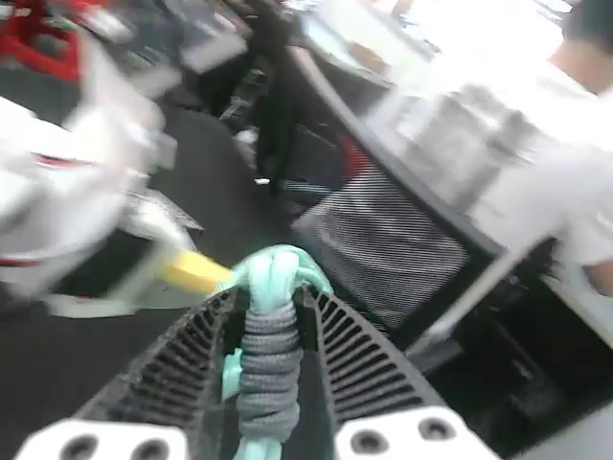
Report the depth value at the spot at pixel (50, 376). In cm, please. Roughly 31.4 centimeters.
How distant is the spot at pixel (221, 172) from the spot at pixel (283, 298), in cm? Roughly 57.0 centimeters.
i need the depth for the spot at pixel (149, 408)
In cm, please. Roughly 7.7 centimeters.
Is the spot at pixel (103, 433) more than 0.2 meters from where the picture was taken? No.
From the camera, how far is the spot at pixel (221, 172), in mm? Roughly 665 millimeters.
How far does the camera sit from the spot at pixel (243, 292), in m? Roughly 0.118 meters.
